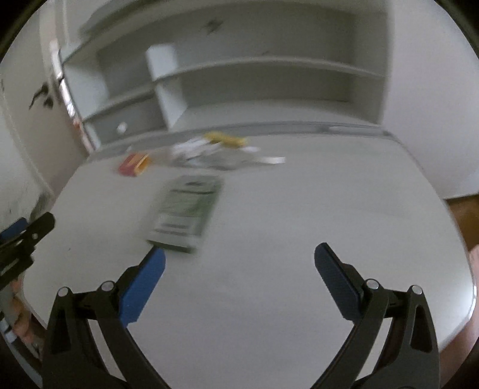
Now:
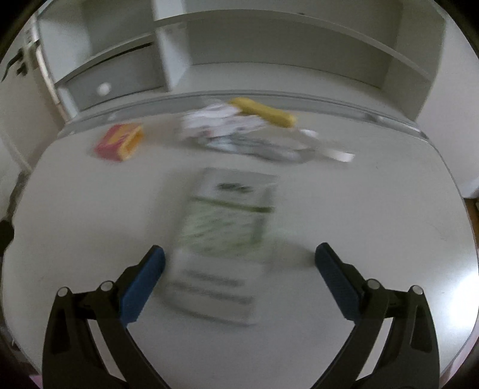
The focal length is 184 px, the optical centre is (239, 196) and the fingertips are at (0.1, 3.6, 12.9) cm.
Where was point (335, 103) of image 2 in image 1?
[296, 123]
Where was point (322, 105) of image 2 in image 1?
[285, 127]
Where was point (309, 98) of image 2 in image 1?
[276, 124]
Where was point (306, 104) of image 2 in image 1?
[270, 129]
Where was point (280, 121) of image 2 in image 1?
[235, 144]
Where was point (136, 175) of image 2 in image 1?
[144, 184]
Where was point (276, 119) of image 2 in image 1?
[232, 142]
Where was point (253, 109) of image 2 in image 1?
[218, 138]
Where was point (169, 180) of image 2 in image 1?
[164, 186]
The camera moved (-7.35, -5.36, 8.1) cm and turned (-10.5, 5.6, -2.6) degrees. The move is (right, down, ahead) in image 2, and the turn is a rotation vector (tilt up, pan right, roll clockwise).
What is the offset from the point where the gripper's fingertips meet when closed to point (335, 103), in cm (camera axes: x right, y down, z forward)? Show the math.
Match in image 1: (296, 123)
Lens distortion: too large to triangulate
Estimated depth ≈ 23.2 cm
Right of the camera ≈ 14.9 cm
Down from the camera ≈ -14.4 cm
Offset = (right, down, depth) - fingertips = (14.9, -14.4, 23.2) - (0.1, 3.6, 12.9) = (14.8, -18.0, 10.3) cm
Between the fingers? no
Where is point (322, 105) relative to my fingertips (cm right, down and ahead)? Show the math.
Match in image 1: (285, 127)
Lens distortion: too large to triangulate
Estimated depth ≈ 22.8 cm
Right of the camera ≈ 12.3 cm
Down from the camera ≈ -13.4 cm
Offset = (right, down, depth) - fingertips = (12.3, -13.4, 22.8) - (0.1, 3.6, 12.9) = (12.2, -17.0, 9.9) cm
Between the fingers? no
